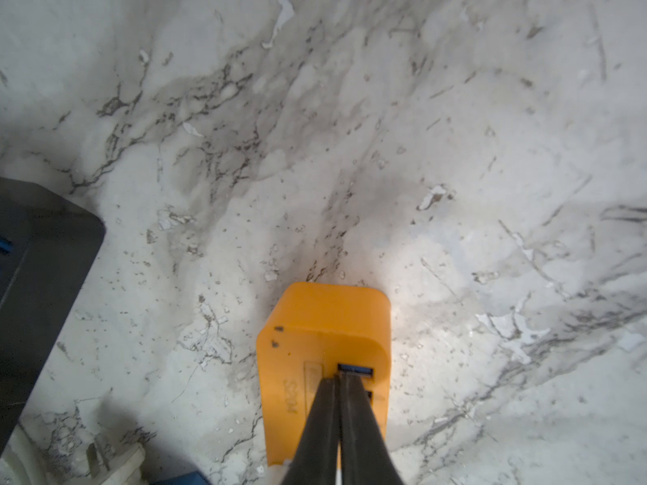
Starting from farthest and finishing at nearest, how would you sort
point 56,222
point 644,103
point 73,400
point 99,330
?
point 73,400 → point 99,330 → point 56,222 → point 644,103

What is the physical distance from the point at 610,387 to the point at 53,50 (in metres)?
0.263

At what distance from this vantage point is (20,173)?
13.6cm

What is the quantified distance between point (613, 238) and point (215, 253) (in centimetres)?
15.7

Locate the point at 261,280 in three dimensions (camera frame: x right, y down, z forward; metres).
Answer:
(-0.028, 0.016, 0.127)

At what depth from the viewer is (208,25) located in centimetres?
9.8

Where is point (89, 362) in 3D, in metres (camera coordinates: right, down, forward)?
(-0.141, 0.067, 0.169)

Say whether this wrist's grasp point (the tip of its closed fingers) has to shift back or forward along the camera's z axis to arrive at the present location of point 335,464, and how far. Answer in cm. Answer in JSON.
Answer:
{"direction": "back", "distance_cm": 3.0}

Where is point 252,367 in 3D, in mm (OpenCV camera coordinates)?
(-37, 61, 145)

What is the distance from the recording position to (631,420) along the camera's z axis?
4.41 inches

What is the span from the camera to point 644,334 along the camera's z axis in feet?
0.329

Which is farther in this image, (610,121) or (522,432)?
(522,432)

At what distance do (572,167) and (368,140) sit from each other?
0.069m

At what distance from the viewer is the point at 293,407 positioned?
10.5 cm

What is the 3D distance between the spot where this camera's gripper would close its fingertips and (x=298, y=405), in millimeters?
18

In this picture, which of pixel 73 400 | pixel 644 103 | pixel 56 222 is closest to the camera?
pixel 644 103

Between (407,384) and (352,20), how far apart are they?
0.461 feet

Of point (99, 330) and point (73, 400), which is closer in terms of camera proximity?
point (99, 330)

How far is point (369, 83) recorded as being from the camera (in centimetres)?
9.4

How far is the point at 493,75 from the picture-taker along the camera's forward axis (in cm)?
8.6

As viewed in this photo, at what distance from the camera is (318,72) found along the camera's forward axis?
9.6cm

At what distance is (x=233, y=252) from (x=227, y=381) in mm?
73

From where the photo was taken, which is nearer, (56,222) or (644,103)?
(644,103)

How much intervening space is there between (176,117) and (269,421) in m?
0.120

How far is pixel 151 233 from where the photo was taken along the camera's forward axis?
0.431 feet

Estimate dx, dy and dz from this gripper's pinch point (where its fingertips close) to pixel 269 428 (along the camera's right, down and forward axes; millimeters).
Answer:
(-26, 20, 16)

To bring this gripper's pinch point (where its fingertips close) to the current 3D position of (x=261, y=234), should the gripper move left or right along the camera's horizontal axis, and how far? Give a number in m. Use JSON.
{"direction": "left", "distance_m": 0.031}
